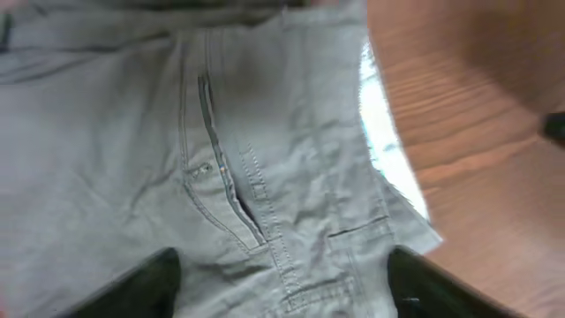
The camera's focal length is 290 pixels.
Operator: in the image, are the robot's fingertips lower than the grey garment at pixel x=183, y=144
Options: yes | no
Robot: yes
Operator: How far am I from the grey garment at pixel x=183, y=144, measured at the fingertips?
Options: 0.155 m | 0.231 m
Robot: 0.155 m
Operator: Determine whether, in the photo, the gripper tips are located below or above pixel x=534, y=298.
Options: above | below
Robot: above
